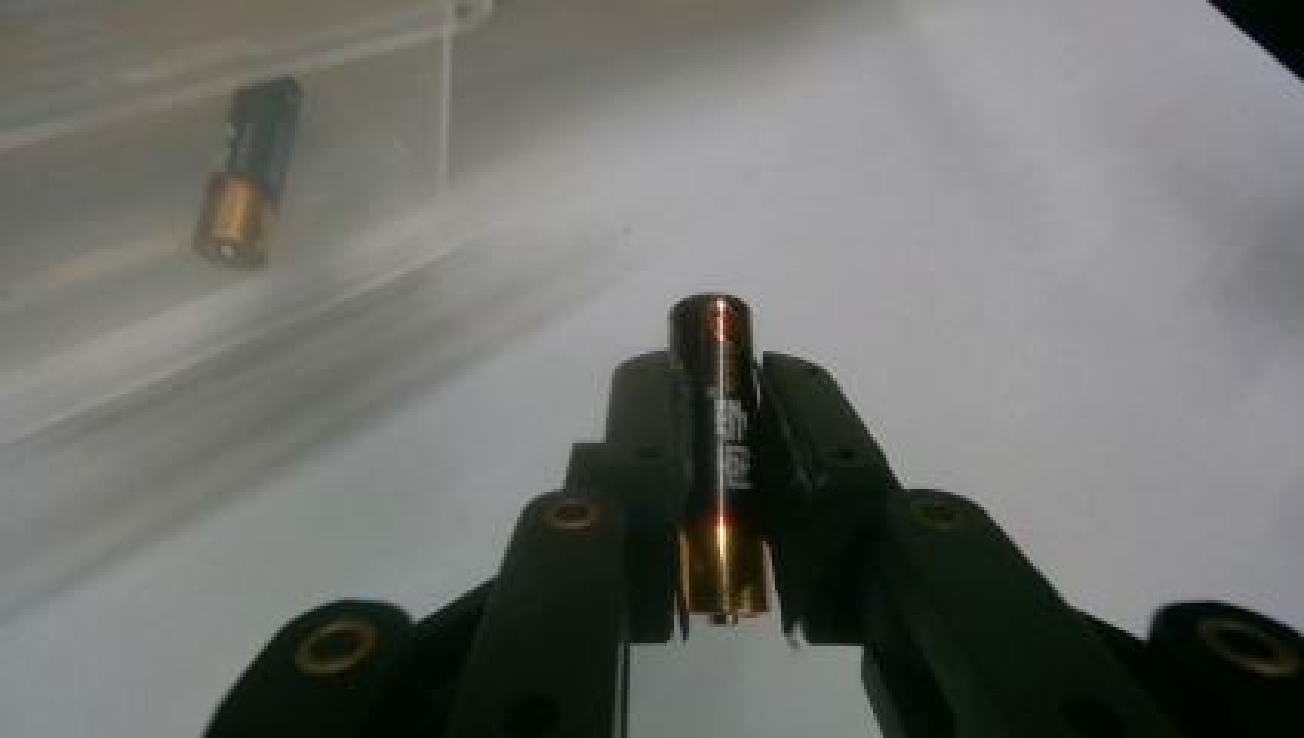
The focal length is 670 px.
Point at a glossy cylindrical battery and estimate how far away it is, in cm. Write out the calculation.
Pixel: (721, 545)
Edges: (713, 296), (726, 621)
Span in the image = sqrt((726 - 713)^2 + (621 - 296)^2) = 325 px
Real span ≈ 4.4 cm
Depth = focal length * real span / span in the image = 670 * 4.4 / 325 = 9.1 cm
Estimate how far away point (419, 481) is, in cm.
16.6
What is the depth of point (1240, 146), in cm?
34.4
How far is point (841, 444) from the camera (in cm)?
7.8
